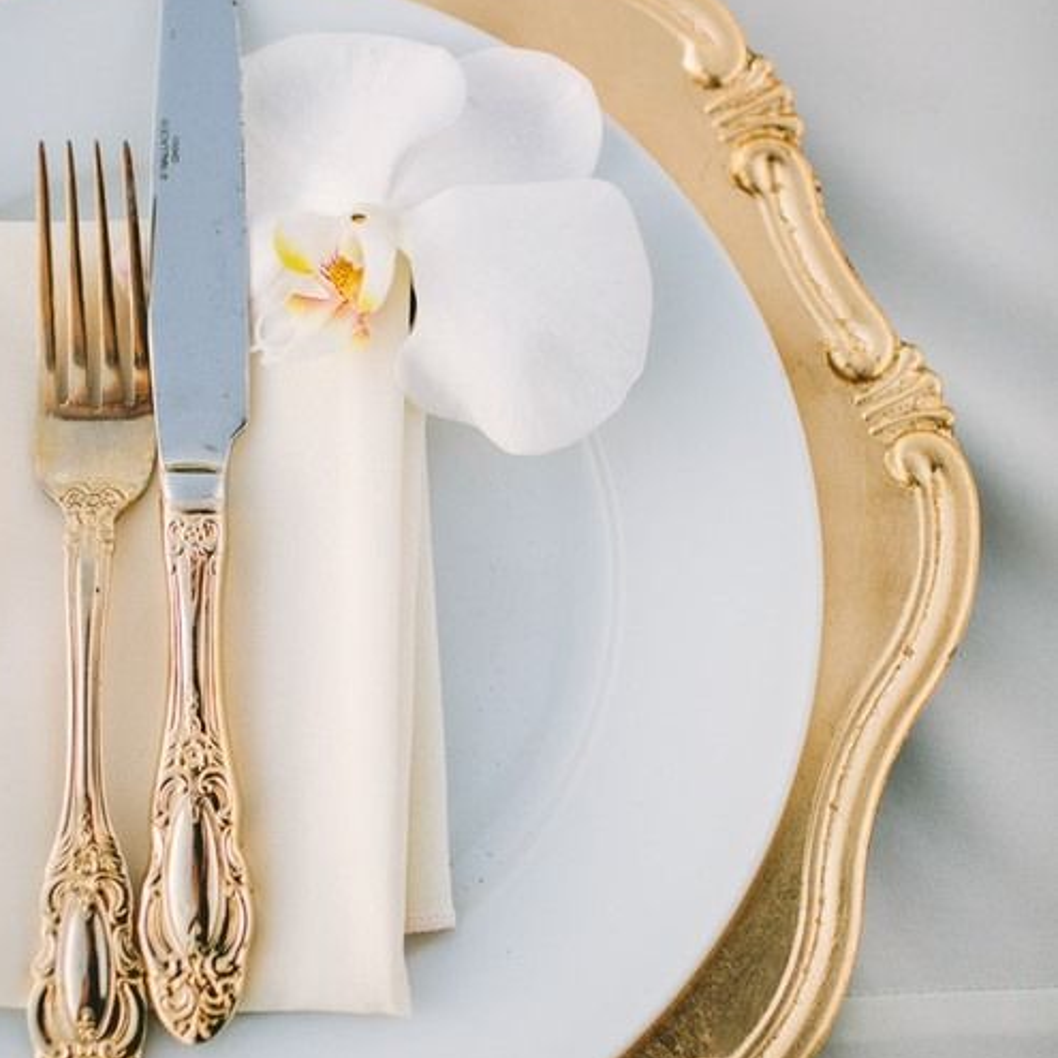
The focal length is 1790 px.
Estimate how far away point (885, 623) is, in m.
0.407
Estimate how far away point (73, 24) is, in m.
0.409
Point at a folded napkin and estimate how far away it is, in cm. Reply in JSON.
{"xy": [281, 657], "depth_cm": 37.9}
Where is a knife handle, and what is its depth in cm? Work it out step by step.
Location: (195, 802)
Edge pixels: (191, 507), (195, 1041)
Size in pixels = √((195 - 191)² + (1041 - 507)²) = 534 px
Physical size ≈ 10.9 cm
Distance from the camera = focal length · physical size / size in pixels = 1790 · 10.9 / 534 = 36.5 cm
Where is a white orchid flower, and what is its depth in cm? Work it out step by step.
Location: (449, 223)
Edge pixels: (249, 56), (625, 390)
Size in pixels = √((625 - 249)² + (390 - 56)²) = 503 px
Physical size ≈ 10.7 cm
Distance from the camera = focal length · physical size / size in pixels = 1790 · 10.7 / 503 = 38.1 cm
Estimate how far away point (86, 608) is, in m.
0.377
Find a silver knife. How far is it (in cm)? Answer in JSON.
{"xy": [191, 481], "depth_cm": 37.6}
